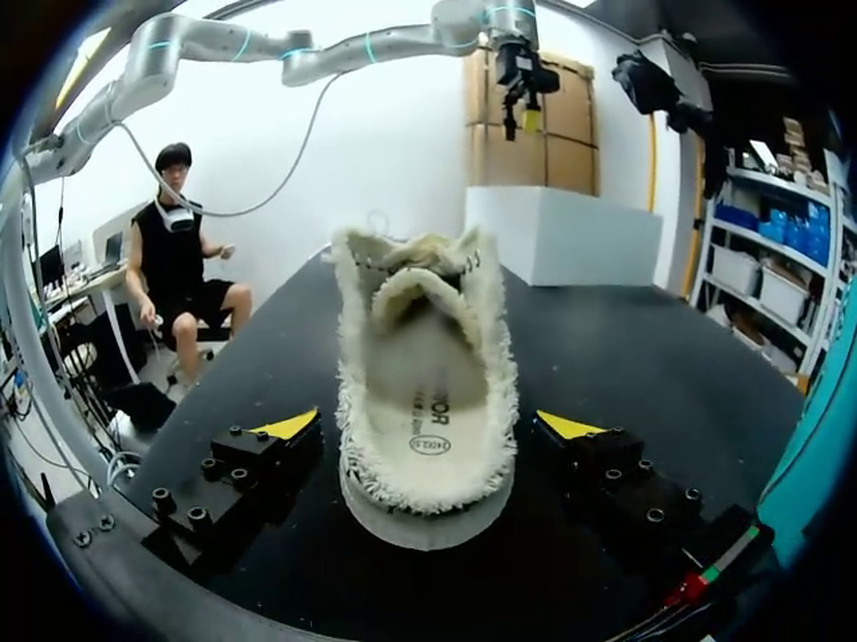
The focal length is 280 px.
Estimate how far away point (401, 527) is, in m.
0.079
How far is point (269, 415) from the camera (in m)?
0.151
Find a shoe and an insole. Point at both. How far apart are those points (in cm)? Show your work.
Shoe: at (426, 415), depth: about 13.1 cm
Insole: at (426, 387), depth: about 15.0 cm
Difference across the image: about 0.9 cm
Depth difference = 15.0 - 13.1 = 1.9 cm
Straight-line distance = sqrt(difference across the image^2 + depth difference^2) = sqrt(0.9^2 + 1.9^2) = 2.1 cm
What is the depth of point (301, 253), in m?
1.522
